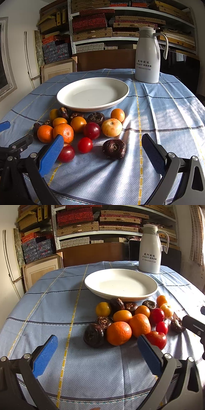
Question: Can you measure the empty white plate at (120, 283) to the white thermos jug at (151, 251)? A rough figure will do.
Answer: 12 inches

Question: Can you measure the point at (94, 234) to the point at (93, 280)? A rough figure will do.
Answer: 40 inches

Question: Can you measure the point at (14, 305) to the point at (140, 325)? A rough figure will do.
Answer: 57 inches

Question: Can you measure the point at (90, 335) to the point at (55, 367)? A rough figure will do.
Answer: 4 inches

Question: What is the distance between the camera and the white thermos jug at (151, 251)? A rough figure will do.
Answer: 16 inches

